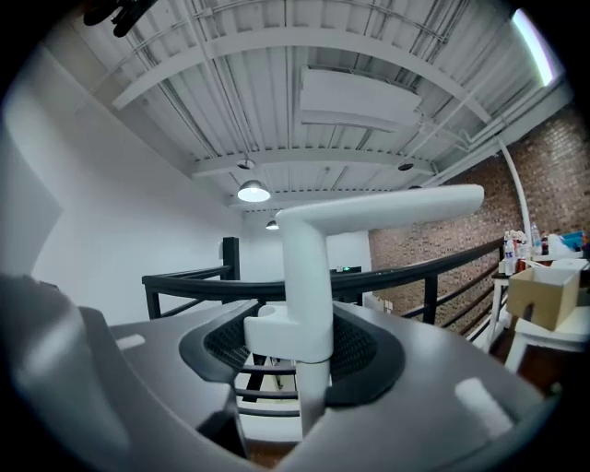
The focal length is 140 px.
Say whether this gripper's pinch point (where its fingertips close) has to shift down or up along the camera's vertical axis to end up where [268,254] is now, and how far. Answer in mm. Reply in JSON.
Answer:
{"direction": "down", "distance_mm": 869}

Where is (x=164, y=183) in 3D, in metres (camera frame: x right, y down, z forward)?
(-2.077, -0.807, 1.750)

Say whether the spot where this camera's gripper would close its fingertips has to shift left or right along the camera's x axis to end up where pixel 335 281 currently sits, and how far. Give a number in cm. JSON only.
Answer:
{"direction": "right", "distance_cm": 17.0}

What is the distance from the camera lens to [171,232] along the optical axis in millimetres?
1987

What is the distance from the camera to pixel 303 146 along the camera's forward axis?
236.1 cm

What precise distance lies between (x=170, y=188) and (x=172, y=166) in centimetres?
40.8

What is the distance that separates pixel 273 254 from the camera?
5.76 metres

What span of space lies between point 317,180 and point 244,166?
7.386 feet

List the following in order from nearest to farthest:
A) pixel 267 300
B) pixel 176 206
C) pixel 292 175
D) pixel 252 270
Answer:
pixel 267 300 < pixel 176 206 < pixel 292 175 < pixel 252 270

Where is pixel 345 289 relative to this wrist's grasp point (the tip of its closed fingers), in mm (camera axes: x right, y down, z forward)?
(212, 159, 379)

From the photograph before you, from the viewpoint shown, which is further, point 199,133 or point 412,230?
point 412,230

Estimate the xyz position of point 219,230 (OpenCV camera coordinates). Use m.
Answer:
(-2.044, -0.058, 3.754)

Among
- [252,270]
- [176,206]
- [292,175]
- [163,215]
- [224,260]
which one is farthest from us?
[252,270]

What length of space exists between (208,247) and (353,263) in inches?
220.86

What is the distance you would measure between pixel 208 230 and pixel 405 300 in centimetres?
627.8

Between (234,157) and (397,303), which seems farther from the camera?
(397,303)

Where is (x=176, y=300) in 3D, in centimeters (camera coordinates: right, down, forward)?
(-201.7, 118.6, 190.4)

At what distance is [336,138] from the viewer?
215.9cm

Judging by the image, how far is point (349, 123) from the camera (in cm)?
146.5

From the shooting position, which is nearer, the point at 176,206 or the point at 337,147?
the point at 176,206

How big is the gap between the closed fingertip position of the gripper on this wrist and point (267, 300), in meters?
0.44

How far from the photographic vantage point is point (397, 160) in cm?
236.9

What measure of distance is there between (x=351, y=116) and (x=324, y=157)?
38.98 inches

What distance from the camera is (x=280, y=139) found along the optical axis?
2173mm

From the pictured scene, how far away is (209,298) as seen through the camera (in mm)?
494

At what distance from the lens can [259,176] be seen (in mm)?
3332

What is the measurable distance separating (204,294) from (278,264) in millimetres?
5335
